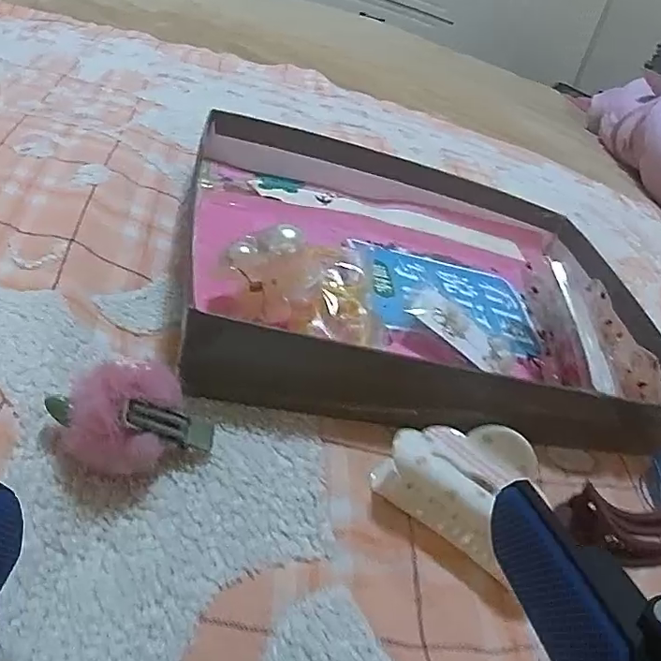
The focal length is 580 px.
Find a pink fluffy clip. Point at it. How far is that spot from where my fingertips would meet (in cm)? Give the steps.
Where the fingertips would meet: pixel (251, 482), depth ~ 13.1 cm
Pink fluffy clip: pixel (121, 414), depth ~ 16.7 cm
Ahead = object depth - fingertip depth = 16.7 - 13.1 = 3.6 cm
Right of the fingertips ~ -3.9 cm
Down from the fingertips ~ -1.1 cm
Straight-line distance = sqrt(ahead**2 + right**2 + down**2) = sqrt(3.6**2 + (-3.9)**2 + (-1.1)**2) = 5.4 cm
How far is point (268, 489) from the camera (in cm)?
19.7
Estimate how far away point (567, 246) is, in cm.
42.3
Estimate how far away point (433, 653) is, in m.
0.16
